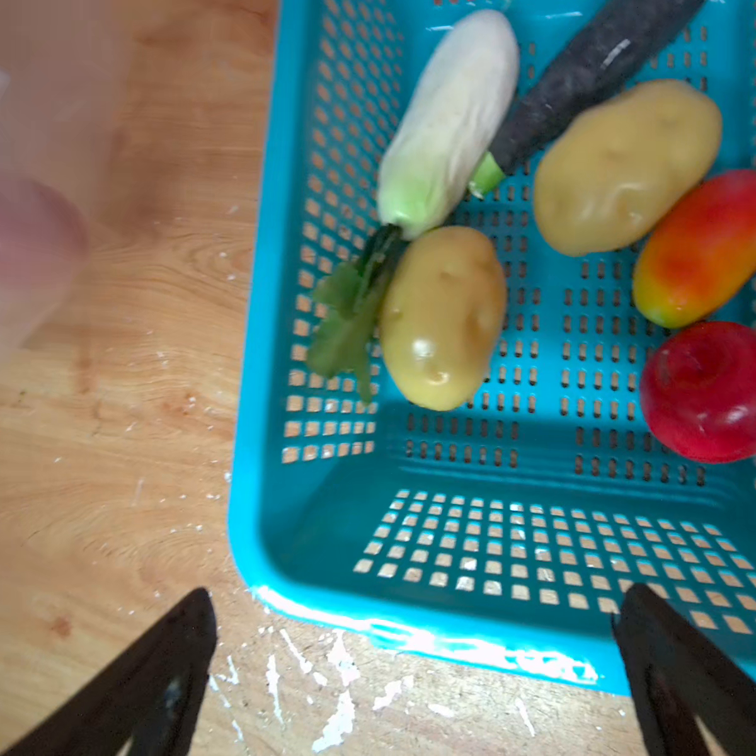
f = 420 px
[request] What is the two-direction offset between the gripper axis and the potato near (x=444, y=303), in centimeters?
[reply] right by 1.5cm, up by 1.7cm
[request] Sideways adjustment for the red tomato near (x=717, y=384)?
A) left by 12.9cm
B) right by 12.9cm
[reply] B
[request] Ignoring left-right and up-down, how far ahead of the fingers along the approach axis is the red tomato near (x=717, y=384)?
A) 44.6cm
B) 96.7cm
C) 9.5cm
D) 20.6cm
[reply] C
